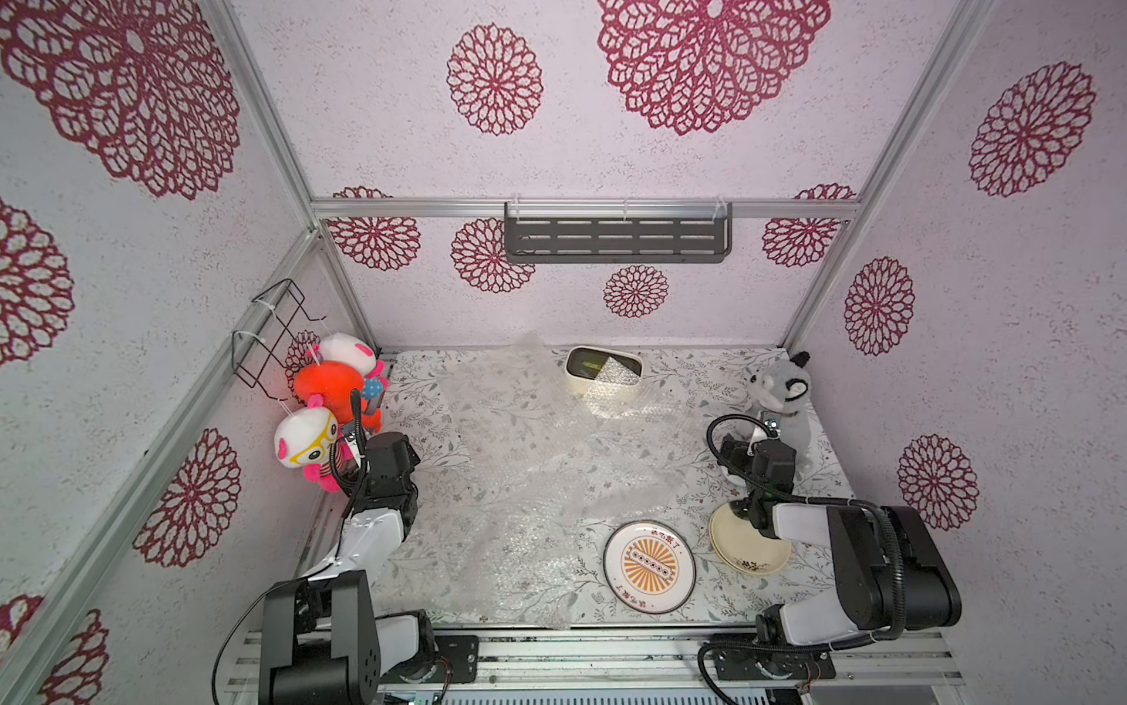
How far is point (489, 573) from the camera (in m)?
0.842
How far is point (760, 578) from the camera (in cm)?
84.5
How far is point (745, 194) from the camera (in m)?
0.947
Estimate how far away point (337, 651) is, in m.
0.420
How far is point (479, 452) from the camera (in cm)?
102.5
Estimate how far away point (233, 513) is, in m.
0.756
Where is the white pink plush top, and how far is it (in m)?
(340, 347), 0.959 m
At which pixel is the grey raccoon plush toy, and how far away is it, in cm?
(779, 393), 89.5 cm
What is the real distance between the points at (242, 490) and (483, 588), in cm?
46.5
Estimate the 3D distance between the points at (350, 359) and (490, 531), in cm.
48.8
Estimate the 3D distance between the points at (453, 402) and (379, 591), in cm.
46.0
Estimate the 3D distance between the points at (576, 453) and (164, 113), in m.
0.899
